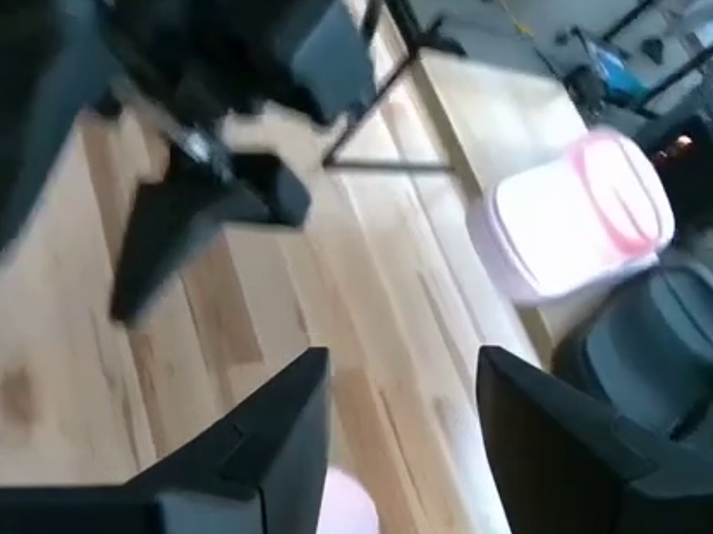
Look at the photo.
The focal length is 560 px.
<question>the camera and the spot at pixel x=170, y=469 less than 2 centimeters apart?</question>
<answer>no</answer>
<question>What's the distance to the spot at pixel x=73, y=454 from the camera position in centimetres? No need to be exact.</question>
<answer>approximately 31 centimeters</answer>
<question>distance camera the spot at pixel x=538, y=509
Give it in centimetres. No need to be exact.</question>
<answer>approximately 8 centimeters</answer>
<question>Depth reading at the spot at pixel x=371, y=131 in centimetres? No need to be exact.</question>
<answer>approximately 59 centimeters</answer>
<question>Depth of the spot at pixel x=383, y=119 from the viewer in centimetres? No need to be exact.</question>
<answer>approximately 61 centimeters</answer>
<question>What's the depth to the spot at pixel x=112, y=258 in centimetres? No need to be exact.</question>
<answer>approximately 37 centimeters</answer>
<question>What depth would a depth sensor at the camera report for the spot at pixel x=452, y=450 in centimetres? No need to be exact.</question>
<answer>approximately 45 centimeters</answer>
